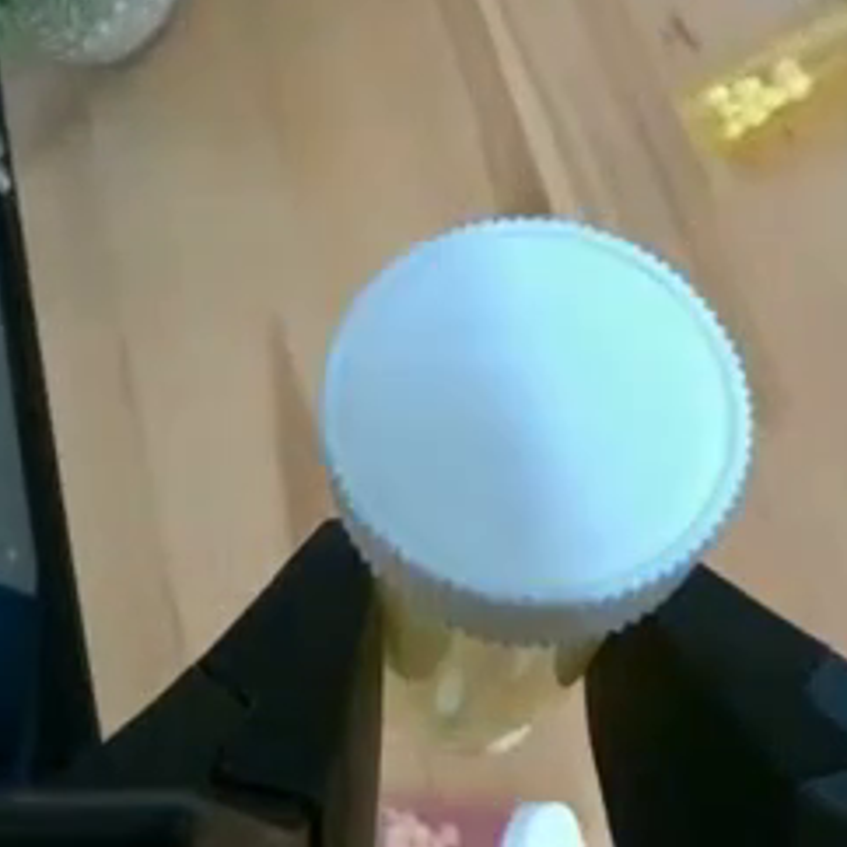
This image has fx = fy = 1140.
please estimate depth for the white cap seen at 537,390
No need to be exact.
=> Approximately 3 inches.
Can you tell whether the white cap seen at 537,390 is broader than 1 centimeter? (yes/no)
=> Yes.
